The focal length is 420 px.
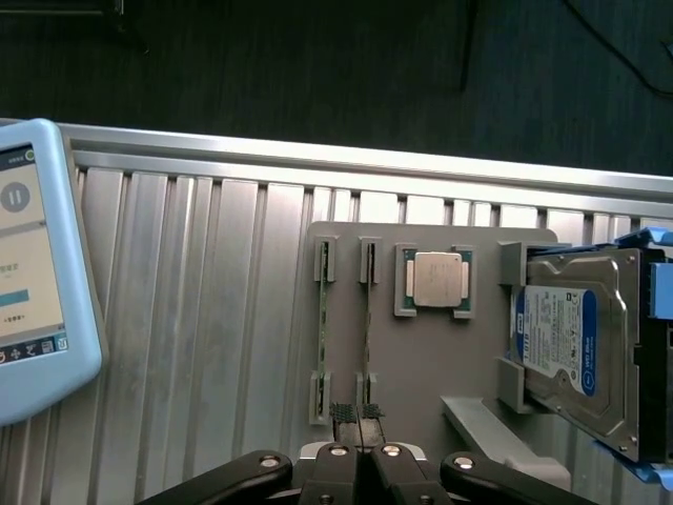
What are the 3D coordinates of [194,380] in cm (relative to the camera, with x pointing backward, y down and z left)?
(-34.9, 10.4, 12.0)

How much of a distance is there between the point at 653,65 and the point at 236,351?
5.043 ft

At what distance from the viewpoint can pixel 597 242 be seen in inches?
13.73

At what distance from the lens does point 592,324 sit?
0.226 metres

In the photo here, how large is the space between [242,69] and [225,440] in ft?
3.787

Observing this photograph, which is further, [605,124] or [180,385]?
[605,124]

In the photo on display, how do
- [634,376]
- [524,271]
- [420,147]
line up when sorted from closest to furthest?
[634,376]
[524,271]
[420,147]

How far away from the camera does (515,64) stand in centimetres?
124.4

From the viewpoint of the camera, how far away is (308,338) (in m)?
0.347

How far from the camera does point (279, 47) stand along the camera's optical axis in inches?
48.80

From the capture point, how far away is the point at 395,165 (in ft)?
1.164

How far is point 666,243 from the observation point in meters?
0.187

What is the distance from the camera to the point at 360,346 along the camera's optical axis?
0.340 meters

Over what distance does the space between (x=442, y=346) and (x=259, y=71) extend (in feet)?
3.735

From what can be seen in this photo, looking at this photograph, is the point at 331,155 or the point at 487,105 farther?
the point at 487,105

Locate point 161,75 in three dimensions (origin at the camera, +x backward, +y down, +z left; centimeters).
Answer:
(-123.0, -54.6, 52.2)

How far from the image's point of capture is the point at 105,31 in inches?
48.90

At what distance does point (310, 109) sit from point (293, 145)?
3.064 ft

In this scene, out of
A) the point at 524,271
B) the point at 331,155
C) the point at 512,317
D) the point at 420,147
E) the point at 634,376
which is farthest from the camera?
the point at 420,147

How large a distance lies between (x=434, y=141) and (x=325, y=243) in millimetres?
1005

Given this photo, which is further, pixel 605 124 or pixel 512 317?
pixel 605 124

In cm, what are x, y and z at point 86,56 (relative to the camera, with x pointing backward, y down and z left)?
(-123.6, -60.7, 75.2)

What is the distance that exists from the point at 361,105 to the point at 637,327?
1.144 m
